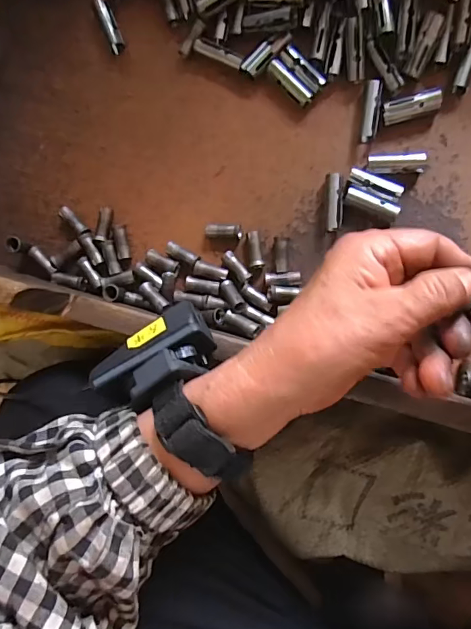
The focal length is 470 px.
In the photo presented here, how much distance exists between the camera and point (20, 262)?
1.195 ft

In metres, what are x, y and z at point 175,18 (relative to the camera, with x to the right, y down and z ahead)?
(-0.042, -0.207, 0.340)

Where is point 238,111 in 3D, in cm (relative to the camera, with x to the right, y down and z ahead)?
(0.2, -14.4, 34.1)

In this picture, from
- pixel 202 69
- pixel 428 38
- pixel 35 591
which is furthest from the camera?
pixel 202 69

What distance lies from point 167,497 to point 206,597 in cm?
17.3

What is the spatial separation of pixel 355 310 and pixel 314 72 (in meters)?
0.194

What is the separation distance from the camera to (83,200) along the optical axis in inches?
14.12

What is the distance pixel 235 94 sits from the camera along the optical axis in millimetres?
340

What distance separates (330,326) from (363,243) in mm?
48

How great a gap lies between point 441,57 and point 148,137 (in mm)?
205

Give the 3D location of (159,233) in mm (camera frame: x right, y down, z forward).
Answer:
(-56, -59, 349)

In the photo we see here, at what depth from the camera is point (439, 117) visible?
322 mm

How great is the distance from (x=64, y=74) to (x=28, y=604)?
35.3cm

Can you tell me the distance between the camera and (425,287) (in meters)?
0.213

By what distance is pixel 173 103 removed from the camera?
1.144 feet

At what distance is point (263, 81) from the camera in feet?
1.097

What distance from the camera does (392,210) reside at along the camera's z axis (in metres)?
0.313

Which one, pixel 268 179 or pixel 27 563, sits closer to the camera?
pixel 27 563

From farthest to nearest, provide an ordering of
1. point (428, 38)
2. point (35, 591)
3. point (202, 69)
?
point (202, 69) > point (428, 38) > point (35, 591)

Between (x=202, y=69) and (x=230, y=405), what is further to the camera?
(x=202, y=69)

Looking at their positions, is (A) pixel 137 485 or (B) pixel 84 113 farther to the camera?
(B) pixel 84 113

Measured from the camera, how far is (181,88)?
1.138 ft

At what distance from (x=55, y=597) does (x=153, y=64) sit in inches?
13.62
